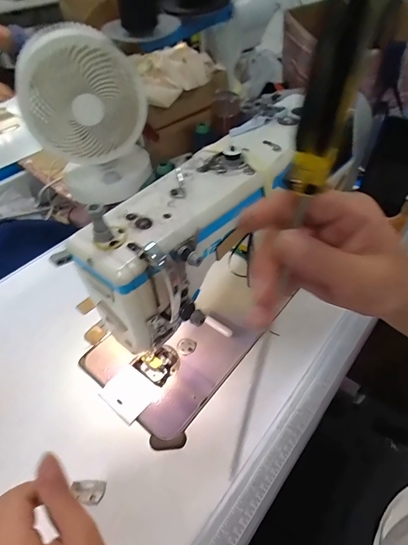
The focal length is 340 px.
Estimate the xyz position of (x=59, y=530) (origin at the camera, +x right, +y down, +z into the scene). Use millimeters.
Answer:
(-112, 201, 266)

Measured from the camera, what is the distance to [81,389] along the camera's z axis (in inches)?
17.98

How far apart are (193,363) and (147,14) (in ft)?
1.809

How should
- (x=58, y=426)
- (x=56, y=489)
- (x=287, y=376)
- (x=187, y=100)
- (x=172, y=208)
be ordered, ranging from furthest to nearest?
(x=187, y=100) > (x=287, y=376) > (x=58, y=426) > (x=172, y=208) > (x=56, y=489)

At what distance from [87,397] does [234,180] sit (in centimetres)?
33.2

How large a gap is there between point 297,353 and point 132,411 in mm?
234

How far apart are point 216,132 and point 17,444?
0.650 metres

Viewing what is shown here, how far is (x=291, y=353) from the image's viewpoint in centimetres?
48.2

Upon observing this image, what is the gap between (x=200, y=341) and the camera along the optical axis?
19.26 inches

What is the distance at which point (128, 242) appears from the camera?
313 mm

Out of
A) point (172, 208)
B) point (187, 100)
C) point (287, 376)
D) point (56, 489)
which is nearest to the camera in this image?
point (56, 489)

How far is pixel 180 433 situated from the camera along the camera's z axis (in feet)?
1.341

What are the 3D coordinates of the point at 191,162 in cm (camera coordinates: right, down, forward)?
(-1.5, -13.0, 40.6)

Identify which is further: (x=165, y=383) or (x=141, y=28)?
(x=141, y=28)

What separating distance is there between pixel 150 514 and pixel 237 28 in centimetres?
116.9

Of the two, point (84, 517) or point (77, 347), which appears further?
point (77, 347)

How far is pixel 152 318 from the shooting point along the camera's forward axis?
0.348 m

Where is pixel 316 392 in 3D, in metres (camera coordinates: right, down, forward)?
(0.146, 0.156, 0.446)

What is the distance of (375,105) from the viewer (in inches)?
28.18

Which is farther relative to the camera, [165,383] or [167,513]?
[165,383]

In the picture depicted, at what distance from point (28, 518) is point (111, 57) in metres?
0.633

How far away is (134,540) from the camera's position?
33.5cm

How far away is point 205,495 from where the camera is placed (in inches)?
14.06
